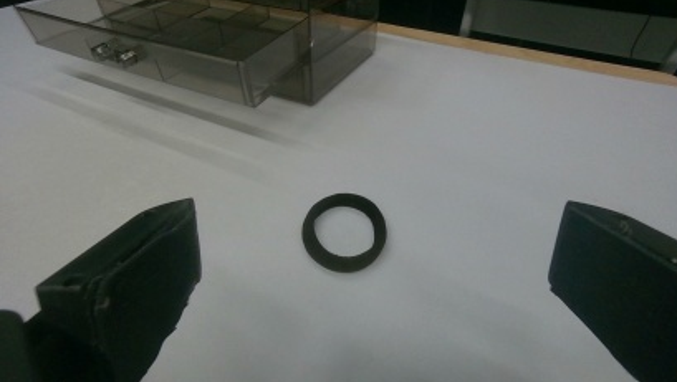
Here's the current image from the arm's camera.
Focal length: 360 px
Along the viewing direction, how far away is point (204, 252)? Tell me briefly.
Roughly 7.3in.
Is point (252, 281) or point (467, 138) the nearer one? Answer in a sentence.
Point (252, 281) is closest.
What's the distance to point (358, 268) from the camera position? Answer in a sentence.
It's 6.9in away.
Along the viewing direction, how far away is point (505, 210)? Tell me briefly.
Looks like 8.3in.
